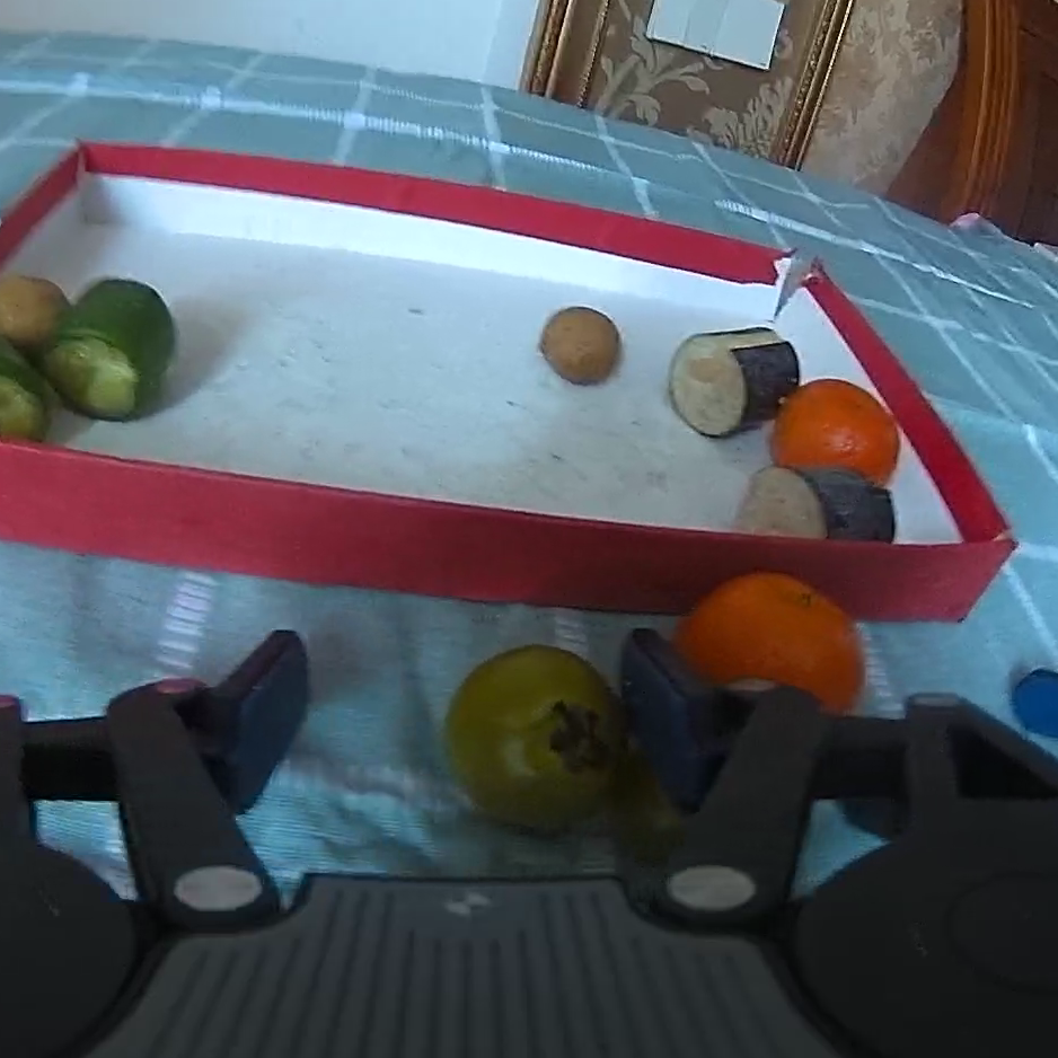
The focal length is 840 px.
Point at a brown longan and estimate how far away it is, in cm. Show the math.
Pixel: (578, 343)
Opposite edges: (538, 345), (622, 345)
Span in the image = 622 - 538 = 84 px
Real span ≈ 2.8 cm
Distance = focal length · real span / span in the image = 840 · 2.8 / 84 = 28.0 cm
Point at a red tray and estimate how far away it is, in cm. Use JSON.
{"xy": [375, 529], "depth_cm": 17.6}
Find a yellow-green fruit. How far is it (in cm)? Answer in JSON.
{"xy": [535, 732], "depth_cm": 13.3}
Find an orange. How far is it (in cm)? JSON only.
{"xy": [769, 637], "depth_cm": 16.1}
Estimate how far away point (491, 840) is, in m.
0.147
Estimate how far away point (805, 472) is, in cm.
20.9
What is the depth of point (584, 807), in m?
0.137
